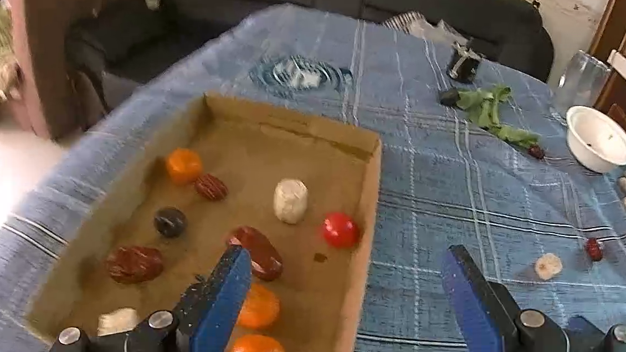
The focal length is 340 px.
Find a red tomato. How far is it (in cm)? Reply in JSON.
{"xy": [340, 230], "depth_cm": 26.7}
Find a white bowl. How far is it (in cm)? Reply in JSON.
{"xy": [599, 143], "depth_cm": 50.8}
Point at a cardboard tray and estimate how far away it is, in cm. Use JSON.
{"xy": [254, 145], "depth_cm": 35.1}
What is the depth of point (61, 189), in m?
0.236
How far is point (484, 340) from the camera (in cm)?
7.5
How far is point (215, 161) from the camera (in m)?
0.322
